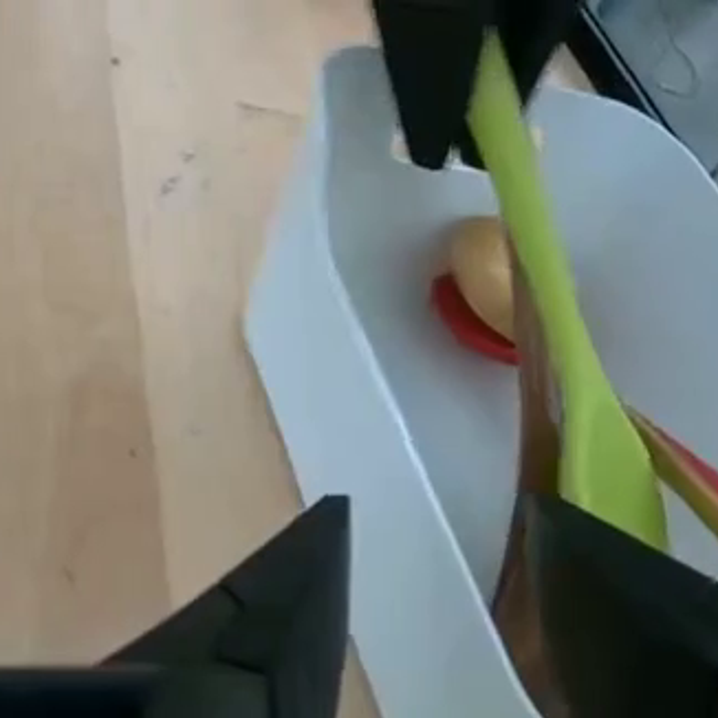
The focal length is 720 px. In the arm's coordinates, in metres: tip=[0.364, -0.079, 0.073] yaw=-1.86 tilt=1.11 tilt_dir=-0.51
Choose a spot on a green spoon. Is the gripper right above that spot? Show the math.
Green spoon: at (573, 377)
Spot straight below the gripper: (275, 687)
Offset right in the picture: about 0.043 m
Offset up in the picture: about 0.052 m
Picture right, in the arm's axes = (cos(yaw), sin(yaw)) = (cos(-1.86), sin(-1.86)) = (-0.285, -0.958)
Picture up, in the arm's axes = (-sin(yaw), cos(yaw)) = (0.958, -0.285)
Move = offset right * picture right + offset up * picture up = 0.043 * (-0.285, -0.958) + 0.052 * (0.958, -0.285) = (0.038, -0.056) m
Goal = tip + move = (0.364, -0.079) + (0.038, -0.056) = (0.402, -0.135) m
Length of the move = sqrt(0.038^2 + (-0.056)^2) = 0.068 m
Lined up (within 0.02 m)? 0.068 >= 0.02, so no
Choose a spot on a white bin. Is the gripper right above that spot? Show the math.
White bin: at (364, 419)
Spot straight below the gripper: (275, 687)
Offset right in the picture: about 0.000 m
Offset up in the picture: about 0.042 m
Picture right, in the arm's axes = (cos(yaw), sin(yaw)) = (cos(-1.86), sin(-1.86)) = (-0.285, -0.958)
Picture up, in the arm's axes = (-sin(yaw), cos(yaw)) = (0.958, -0.285)
Move = offset right * picture right + offset up * picture up = 0.000 * (-0.285, -0.958) + 0.042 * (0.958, -0.285) = (0.040, -0.012) m
Goal = tip + move = (0.364, -0.079) + (0.040, -0.012) = (0.404, -0.091) m
Length of the move = sqrt(0.040^2 + (-0.012)^2) = 0.042 m
Lined up (within 0.02 m)? 0.042 >= 0.02, so no
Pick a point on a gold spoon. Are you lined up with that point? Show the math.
Gold spoon: at (481, 269)
Spot straight below the gripper: (275, 687)
Offset right in the picture: about 0.039 m
Offset up in the picture: about 0.115 m
Picture right, in the arm's axes = (cos(yaw), sin(yaw)) = (cos(-1.86), sin(-1.86)) = (-0.285, -0.958)
Picture up, in the arm's axes = (-sin(yaw), cos(yaw)) = (0.958, -0.285)
Move = offset right * picture right + offset up * picture up = 0.039 * (-0.285, -0.958) + 0.115 * (0.958, -0.285) = (0.099, -0.070) m
Goal = tip + move = (0.364, -0.079) + (0.099, -0.070) = (0.463, -0.149) m
Length of the move = sqrt(0.099^2 + (-0.070)^2) = 0.121 m
Lined up (within 0.02 m)? 0.121 >= 0.02, so no
